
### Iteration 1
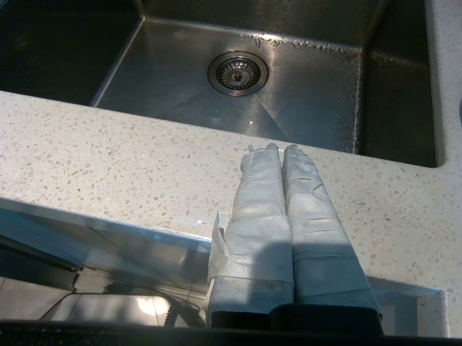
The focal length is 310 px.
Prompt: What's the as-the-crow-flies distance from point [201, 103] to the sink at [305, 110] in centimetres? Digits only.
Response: 19.0

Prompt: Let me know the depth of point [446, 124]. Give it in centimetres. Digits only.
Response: 26.6


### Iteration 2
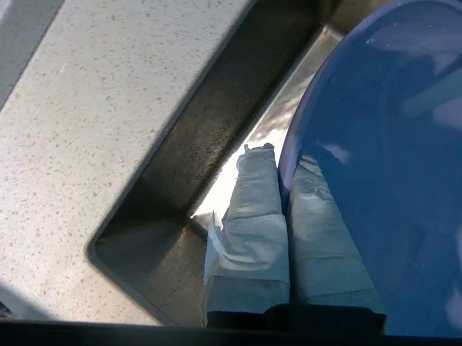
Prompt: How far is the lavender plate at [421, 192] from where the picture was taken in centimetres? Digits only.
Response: 17.9


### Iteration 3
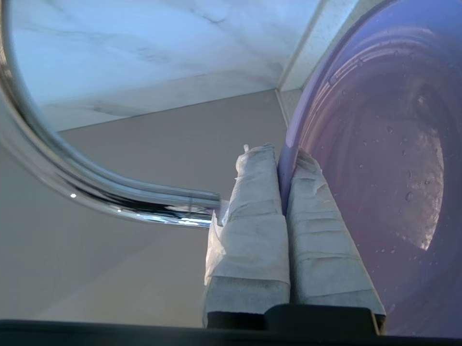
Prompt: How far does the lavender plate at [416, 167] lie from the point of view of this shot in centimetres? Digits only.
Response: 18.7

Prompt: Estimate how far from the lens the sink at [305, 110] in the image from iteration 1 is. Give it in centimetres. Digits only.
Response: 55.6

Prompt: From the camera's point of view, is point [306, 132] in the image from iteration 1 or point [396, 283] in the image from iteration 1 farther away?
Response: point [306, 132] in the image from iteration 1

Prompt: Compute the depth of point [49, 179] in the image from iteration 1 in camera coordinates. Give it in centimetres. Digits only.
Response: 26.0

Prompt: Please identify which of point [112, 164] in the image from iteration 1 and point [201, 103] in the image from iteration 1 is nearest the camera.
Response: point [112, 164] in the image from iteration 1

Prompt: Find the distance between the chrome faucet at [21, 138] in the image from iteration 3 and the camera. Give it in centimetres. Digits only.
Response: 15.3

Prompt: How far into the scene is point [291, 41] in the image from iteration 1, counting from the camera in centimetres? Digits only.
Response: 63.2

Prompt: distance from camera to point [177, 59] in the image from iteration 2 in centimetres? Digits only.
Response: 27.8

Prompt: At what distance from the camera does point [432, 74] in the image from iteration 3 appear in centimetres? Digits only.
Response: 17.3

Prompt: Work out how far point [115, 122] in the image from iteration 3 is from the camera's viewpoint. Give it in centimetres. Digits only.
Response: 53.0

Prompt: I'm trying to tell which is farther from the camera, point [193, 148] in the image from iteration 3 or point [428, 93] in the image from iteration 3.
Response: point [193, 148] in the image from iteration 3

